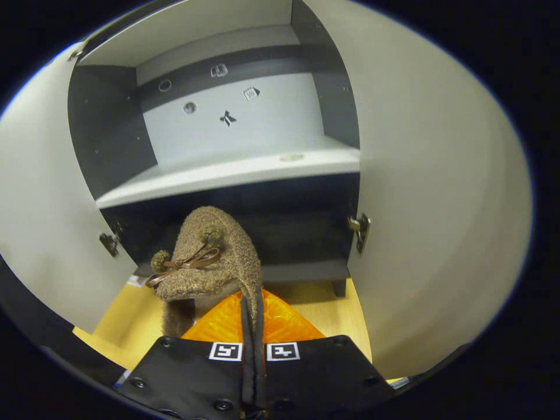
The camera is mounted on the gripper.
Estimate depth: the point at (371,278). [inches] 8.2 in
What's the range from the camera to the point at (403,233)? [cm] 14.5 cm
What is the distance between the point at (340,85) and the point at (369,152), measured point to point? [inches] 5.3 in
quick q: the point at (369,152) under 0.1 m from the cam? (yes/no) No
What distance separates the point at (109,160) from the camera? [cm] 26.6 cm
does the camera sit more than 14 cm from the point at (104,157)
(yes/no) Yes
